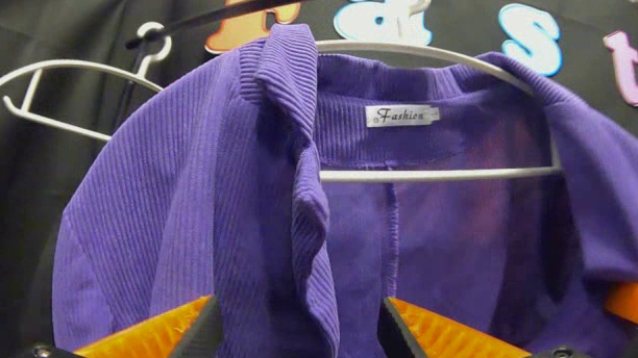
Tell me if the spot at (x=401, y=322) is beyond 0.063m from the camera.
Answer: yes
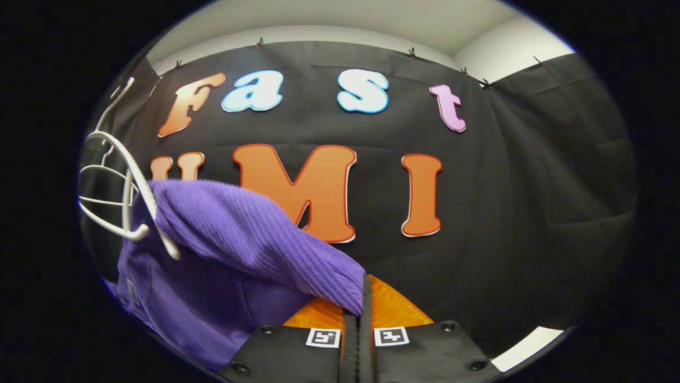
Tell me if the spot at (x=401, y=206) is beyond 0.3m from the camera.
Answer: yes
